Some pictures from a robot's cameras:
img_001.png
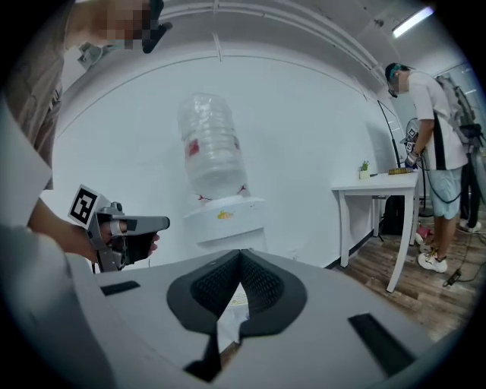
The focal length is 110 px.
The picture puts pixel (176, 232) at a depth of 61.2 centimetres.
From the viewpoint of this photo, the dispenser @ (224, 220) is 36.8 centimetres away.
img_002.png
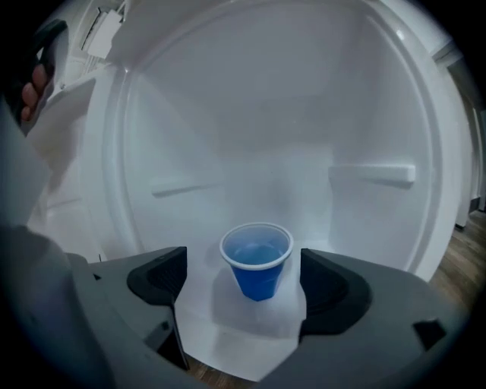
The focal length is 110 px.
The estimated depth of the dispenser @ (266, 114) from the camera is 17.1 centimetres.
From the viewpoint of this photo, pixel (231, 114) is 18.4 centimetres away.
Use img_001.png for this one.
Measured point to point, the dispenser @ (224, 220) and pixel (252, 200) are 12.2 centimetres apart.
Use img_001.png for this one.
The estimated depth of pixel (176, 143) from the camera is 62.1 centimetres.
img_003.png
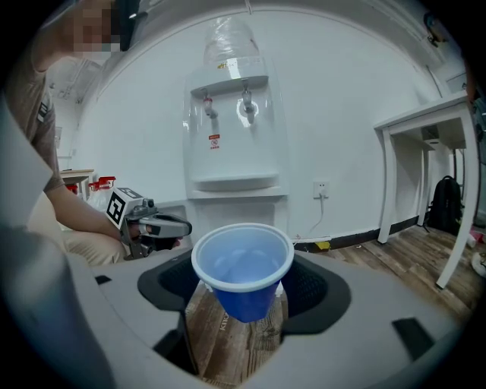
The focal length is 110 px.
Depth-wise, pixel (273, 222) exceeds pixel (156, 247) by 13.0 centimetres.
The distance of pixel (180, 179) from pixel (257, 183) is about 27.5 centimetres.
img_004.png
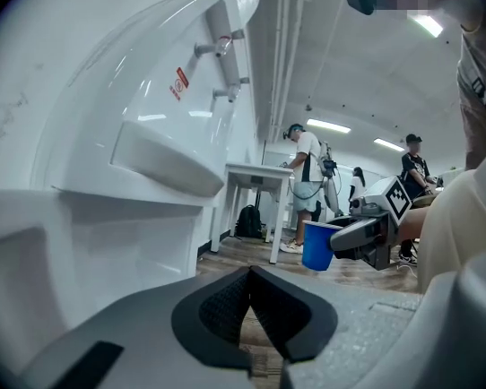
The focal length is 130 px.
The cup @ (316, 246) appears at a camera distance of 18.9 centimetres.
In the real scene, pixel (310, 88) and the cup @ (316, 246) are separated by 430.6 centimetres, point to point.
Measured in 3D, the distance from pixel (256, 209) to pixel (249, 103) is 178.0 centimetres.
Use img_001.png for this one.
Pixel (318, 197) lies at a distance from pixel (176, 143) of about 105.9 centimetres.
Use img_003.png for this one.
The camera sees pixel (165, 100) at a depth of 48.6 centimetres.
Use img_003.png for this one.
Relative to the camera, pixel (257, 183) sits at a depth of 27.5 centimetres.
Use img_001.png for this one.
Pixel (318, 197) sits 77.8 centimetres from the camera.
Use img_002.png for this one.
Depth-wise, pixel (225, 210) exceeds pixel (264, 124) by 4.8 centimetres.
